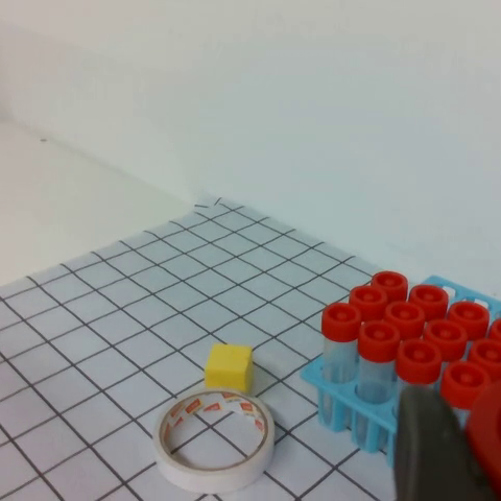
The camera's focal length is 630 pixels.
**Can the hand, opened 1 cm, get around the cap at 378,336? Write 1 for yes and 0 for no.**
0

